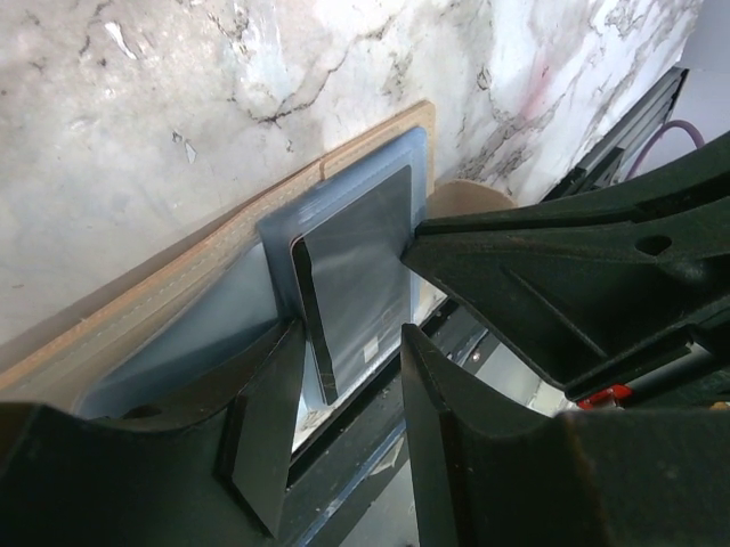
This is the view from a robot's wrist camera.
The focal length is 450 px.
How far away does the point at (625, 187) sit from the point where this was shot in centimeters? Reply in plain English. -> Roughly 15.8 centimetres.
Distance, the point at (67, 278) to the point at (464, 210) in centimeters? Reply in plain English. -> Just about 14.8 centimetres.
Report the point-to-point distance between the point at (105, 178) and the point at (627, 64). Report lengths in centimeters. Reply in plain English. -> That's roughly 40.3 centimetres.
Is the camera closer to the point at (447, 37) than to the point at (248, 74)? -> No
how far away is the point at (464, 210) from the camera in this shot
Report lengths in centimeters. Reply in plain English. -> It's roughly 19.2 centimetres from the lens.
If I drew a straight line from the point at (248, 74) to the point at (625, 187), how long would it be in centimeters? Reply in plain English. -> Around 13.2 centimetres, point to point.
